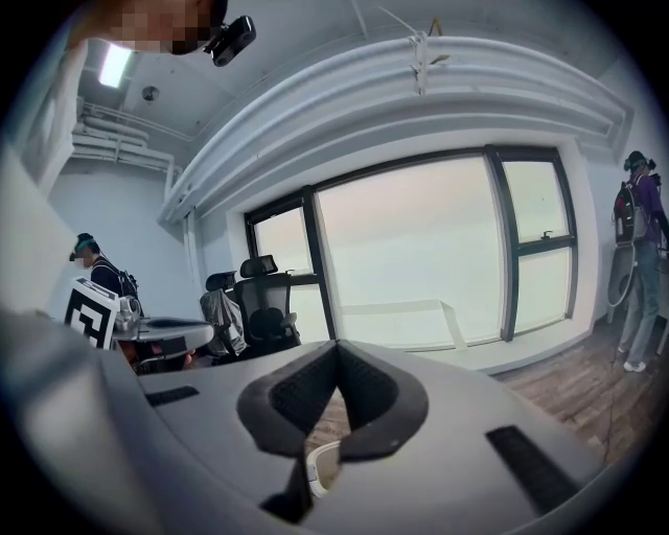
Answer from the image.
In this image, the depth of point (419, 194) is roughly 45.7 inches.
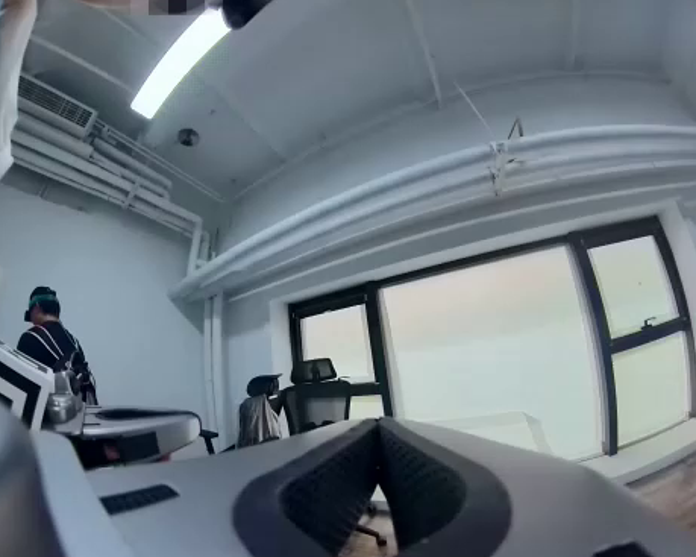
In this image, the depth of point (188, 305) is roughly 95.3 inches.
